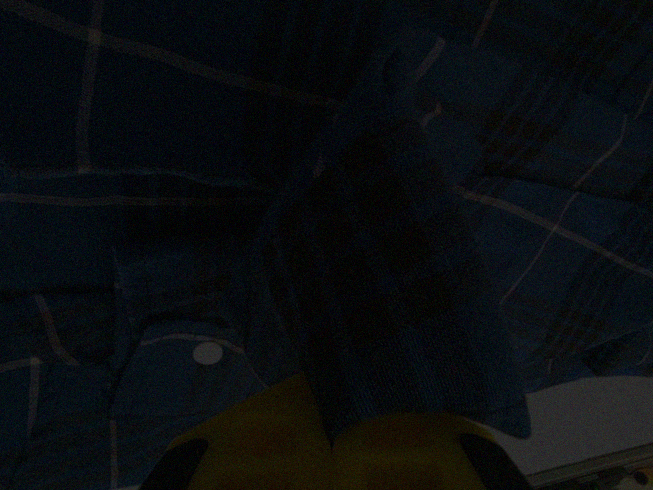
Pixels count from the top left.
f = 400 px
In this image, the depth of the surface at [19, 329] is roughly 0.140 metres.
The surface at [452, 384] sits 0.062 metres from the camera.
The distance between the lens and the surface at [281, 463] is 0.058 metres.
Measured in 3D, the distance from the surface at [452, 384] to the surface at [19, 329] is 0.150 metres.
